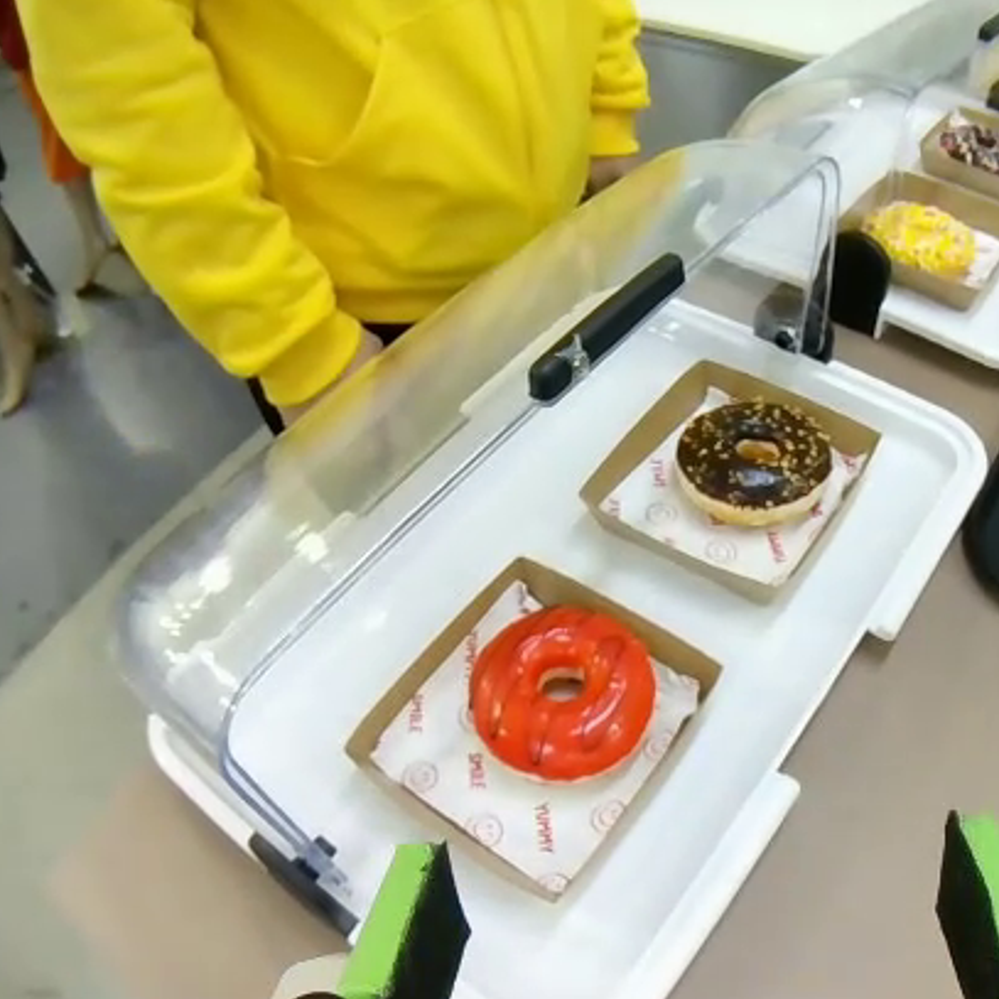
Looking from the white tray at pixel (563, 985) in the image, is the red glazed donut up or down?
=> up
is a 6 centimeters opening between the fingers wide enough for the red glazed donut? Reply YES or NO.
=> NO
